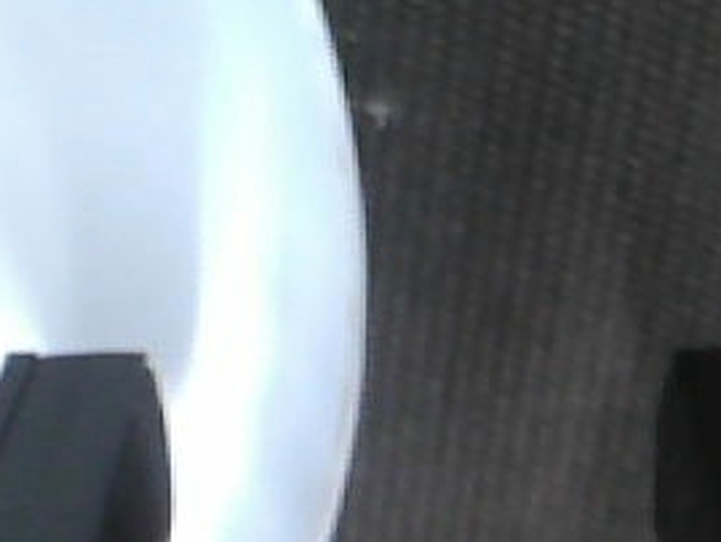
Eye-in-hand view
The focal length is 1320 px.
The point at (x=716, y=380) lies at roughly 11 cm from the camera.
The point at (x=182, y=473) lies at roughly 13 cm from the camera.
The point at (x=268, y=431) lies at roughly 13 cm from the camera.
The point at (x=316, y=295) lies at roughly 12 cm from the camera.
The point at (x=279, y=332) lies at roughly 13 cm from the camera.
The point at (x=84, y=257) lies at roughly 13 cm from the camera.
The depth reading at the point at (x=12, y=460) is 10 cm.
